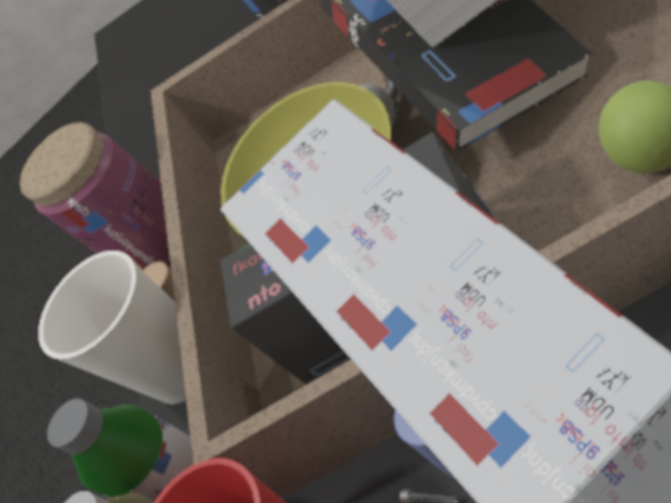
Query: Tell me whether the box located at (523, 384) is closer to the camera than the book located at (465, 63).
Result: yes
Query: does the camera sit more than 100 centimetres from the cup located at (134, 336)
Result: no
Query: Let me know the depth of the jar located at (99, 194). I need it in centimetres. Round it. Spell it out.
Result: seventy-three centimetres
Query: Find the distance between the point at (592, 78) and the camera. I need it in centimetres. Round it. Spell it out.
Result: sixty-five centimetres
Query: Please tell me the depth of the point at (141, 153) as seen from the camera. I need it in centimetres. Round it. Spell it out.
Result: ninety-three centimetres
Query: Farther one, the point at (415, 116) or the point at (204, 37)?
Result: the point at (204, 37)
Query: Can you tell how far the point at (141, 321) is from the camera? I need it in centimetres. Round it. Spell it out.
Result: sixty-four centimetres
